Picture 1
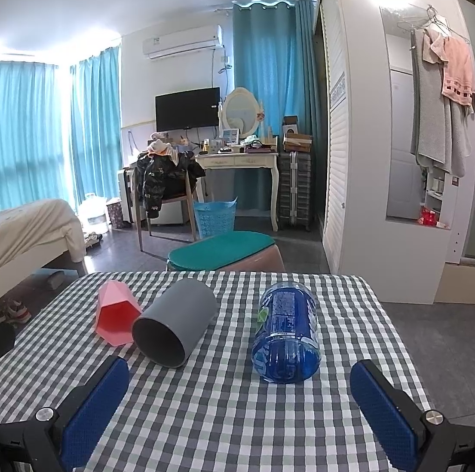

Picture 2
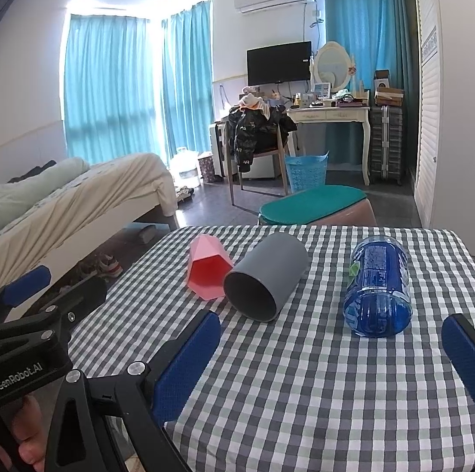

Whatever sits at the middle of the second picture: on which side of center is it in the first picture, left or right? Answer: left
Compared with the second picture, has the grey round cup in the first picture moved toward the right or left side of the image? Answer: left
